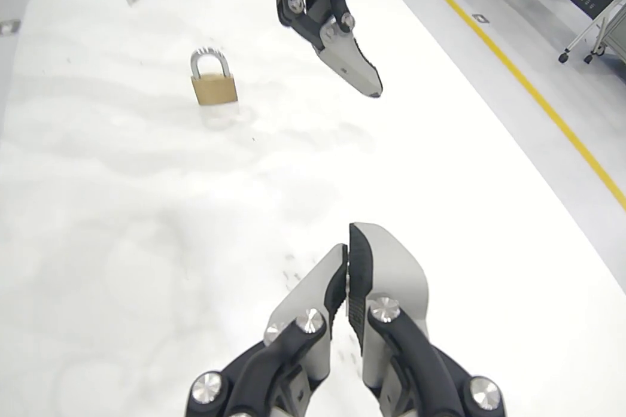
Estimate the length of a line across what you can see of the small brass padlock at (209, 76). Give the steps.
Real size ~ 4.4 cm
Opposite edges: (191, 80), (230, 72)
Size in pixels = sqrt((230 - 191)**2 + (80 - 72)**2) = 40 px
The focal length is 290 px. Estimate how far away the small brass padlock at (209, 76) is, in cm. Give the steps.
Distance = focal length * real size / size in pixels = 290 * 4.4 / 40 = 31.9 cm
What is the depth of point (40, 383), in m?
0.195
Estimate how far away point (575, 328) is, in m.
0.269
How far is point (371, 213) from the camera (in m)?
0.298
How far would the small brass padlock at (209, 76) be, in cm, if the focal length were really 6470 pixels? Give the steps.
Distance = focal length * real size / size in pixels = 6470 * 4.4 / 40 = 711.7 cm
